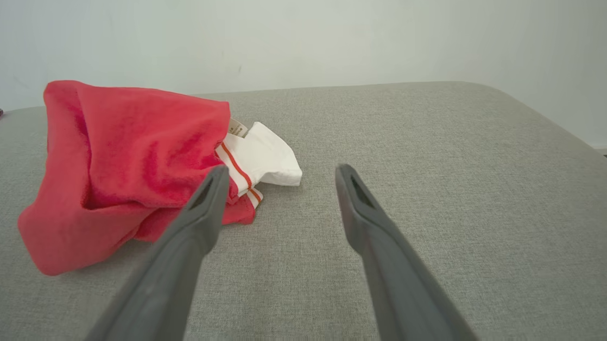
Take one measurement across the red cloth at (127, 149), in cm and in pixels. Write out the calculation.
Actual size ≈ 13.5 cm
Endpoints: (108, 256), (138, 88)
Apparent size = √((138 − 108)² + (256 − 88)²) = 171 px
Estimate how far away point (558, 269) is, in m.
0.185
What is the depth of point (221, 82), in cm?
65.2
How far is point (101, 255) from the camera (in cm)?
18.6
